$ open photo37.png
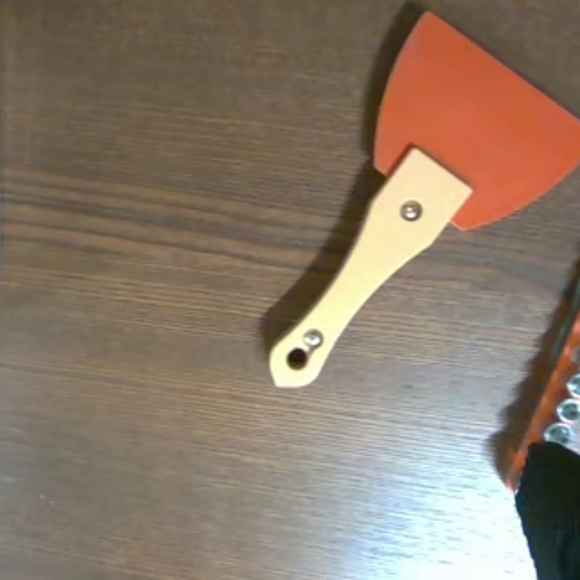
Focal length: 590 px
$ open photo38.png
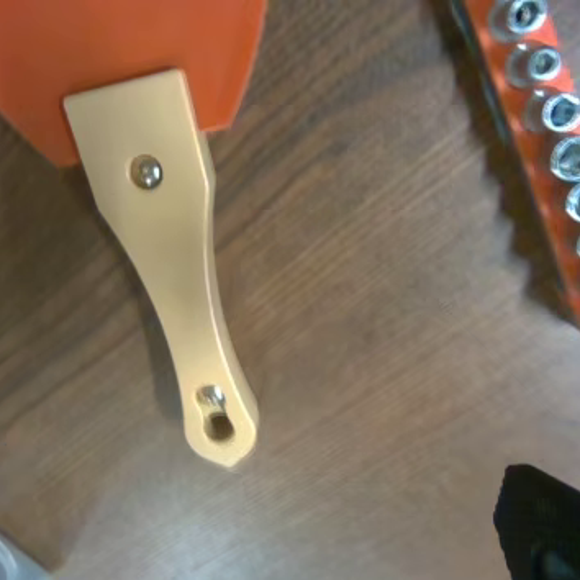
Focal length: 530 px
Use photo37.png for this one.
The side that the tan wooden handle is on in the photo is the right.
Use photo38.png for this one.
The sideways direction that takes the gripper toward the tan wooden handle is left.
